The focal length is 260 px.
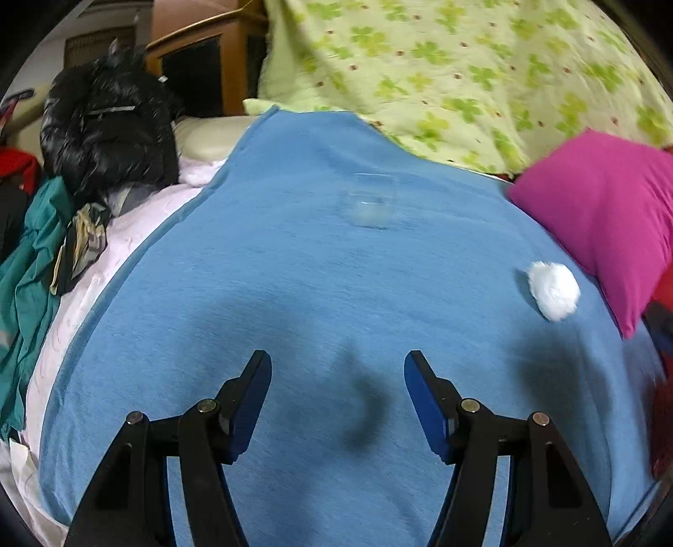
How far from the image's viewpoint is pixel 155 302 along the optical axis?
0.210 meters

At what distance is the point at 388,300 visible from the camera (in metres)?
0.225

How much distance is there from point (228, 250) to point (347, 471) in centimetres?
24.1

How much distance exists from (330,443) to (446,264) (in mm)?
209

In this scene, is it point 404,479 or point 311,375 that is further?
point 311,375

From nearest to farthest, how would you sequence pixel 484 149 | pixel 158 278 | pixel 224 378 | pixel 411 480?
pixel 411 480 < pixel 224 378 < pixel 158 278 < pixel 484 149

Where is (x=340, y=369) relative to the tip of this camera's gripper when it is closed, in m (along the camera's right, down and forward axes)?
(0.003, 0.022, 0.048)

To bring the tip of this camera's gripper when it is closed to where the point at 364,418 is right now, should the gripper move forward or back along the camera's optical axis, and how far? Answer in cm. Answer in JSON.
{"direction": "forward", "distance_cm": 2.4}

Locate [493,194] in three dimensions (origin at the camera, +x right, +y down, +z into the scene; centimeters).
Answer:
(31.1, -18.8, 41.7)

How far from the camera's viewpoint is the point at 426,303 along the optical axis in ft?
0.732

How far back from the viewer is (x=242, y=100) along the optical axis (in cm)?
61.5

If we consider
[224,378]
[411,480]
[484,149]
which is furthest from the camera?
[484,149]

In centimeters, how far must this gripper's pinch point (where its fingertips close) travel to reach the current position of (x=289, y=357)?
6.5

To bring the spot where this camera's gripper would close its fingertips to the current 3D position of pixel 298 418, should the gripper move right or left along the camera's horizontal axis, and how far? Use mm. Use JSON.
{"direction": "left", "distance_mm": 24}

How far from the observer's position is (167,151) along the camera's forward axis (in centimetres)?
41.5

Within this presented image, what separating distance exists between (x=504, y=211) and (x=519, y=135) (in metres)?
0.520

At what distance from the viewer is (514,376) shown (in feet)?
0.555

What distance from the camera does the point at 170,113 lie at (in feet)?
1.544

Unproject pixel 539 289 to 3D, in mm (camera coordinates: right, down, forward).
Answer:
(210, 1, 206)

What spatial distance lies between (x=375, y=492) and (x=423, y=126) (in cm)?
77.6

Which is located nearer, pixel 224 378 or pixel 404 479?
pixel 404 479

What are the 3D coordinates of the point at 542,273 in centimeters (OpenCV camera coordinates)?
(21.8, -1.7, 20.9)

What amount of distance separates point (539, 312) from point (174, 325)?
362 millimetres

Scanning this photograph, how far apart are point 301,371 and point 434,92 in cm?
85.5

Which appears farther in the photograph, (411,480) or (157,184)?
(157,184)

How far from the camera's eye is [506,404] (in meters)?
0.154

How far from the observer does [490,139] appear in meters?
0.591
